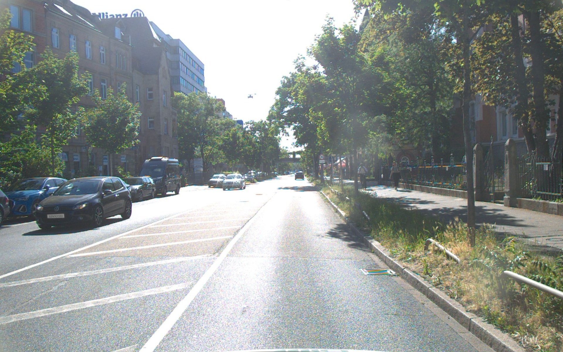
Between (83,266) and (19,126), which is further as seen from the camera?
(19,126)

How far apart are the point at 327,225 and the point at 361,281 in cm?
709

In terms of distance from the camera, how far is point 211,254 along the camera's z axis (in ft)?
29.7

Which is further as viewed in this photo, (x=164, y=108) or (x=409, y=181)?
(x=164, y=108)

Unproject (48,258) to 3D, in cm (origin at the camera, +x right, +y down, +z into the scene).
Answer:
(-439, 151, 874)

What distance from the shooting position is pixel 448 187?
21.3 meters

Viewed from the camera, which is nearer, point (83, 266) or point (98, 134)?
point (83, 266)

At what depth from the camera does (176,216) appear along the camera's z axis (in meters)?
17.0

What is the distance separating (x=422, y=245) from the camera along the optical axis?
8098 mm

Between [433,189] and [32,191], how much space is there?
17.5m

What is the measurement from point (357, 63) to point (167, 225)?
9.27 meters

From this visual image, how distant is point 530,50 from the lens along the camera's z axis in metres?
11.6

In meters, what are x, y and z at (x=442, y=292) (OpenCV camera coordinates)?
(1.98, 1.43, 5.97)

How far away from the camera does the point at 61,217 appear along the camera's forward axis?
1395cm

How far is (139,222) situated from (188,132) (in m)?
63.6

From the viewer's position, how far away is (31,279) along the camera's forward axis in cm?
688

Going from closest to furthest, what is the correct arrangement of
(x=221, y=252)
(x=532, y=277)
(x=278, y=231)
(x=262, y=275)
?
(x=532, y=277) < (x=262, y=275) < (x=221, y=252) < (x=278, y=231)

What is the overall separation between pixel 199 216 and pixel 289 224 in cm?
397

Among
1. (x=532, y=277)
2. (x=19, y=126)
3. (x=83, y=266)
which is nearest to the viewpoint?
(x=532, y=277)

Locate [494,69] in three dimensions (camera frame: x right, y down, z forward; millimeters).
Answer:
(5852, -2772, 13297)

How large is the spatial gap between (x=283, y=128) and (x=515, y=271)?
2070 inches

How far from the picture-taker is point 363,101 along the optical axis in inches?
768

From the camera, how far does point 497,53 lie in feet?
44.6
